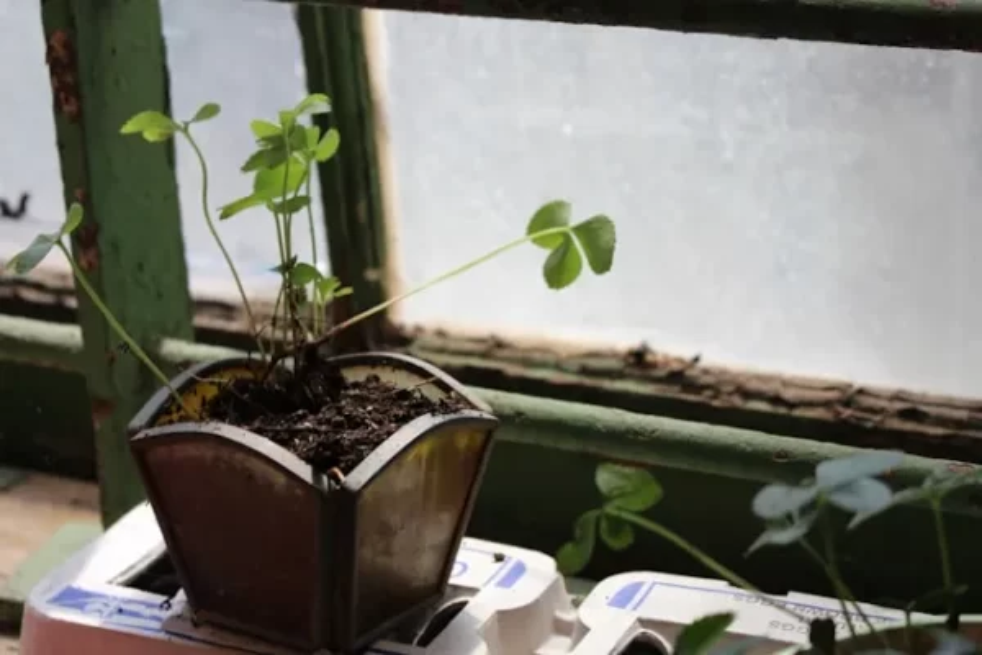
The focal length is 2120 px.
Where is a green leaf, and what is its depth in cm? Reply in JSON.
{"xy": [856, 467], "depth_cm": 46.5}
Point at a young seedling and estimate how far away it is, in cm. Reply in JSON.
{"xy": [290, 197], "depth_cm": 57.0}
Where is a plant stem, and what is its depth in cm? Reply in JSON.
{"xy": [431, 282], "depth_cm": 58.0}
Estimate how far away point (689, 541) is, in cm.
70.7
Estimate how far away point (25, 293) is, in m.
0.816
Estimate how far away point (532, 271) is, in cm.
76.8
